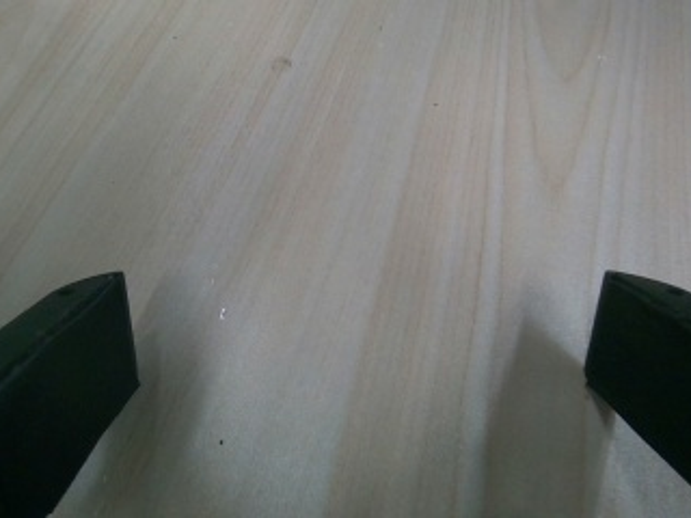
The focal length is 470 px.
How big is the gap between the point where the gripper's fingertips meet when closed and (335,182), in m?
0.028

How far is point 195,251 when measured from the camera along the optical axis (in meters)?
0.107

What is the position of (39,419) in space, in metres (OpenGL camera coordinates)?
(-0.041, -0.022, -0.060)

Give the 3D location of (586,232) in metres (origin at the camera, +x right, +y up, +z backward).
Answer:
(0.058, 0.007, -0.118)

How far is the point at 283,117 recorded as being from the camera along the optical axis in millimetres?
128

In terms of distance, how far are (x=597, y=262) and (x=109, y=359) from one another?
0.107 m

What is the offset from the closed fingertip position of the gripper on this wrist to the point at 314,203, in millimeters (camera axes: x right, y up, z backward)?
(-10, 21, -2)

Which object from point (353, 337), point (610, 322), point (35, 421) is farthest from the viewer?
point (353, 337)

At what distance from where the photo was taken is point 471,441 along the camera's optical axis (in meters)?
0.094

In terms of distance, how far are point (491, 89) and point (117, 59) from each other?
11.0 centimetres

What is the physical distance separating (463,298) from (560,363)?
24 mm

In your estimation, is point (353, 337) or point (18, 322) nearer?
point (18, 322)

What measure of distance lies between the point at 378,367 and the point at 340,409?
12mm

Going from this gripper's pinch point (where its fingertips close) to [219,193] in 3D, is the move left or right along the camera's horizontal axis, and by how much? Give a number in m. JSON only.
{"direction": "left", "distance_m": 0.033}

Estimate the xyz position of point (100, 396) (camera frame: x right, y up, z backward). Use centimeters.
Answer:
(-3.9, -2.2, -7.2)

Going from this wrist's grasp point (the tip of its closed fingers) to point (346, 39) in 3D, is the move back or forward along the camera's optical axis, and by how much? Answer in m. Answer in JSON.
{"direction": "forward", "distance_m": 0.029}

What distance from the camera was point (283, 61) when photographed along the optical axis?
0.137m

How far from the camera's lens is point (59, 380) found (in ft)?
0.207

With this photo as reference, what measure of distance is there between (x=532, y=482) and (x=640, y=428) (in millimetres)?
25

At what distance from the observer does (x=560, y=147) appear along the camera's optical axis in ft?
0.425

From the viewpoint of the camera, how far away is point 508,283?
0.110 m

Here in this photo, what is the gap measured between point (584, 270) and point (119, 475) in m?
0.109

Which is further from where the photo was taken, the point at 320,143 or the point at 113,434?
the point at 320,143

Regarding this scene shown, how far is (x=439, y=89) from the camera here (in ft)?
0.446

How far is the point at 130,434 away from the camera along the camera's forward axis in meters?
0.089

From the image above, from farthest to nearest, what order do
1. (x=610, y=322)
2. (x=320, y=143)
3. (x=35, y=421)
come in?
(x=320, y=143), (x=610, y=322), (x=35, y=421)

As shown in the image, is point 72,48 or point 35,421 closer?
point 35,421
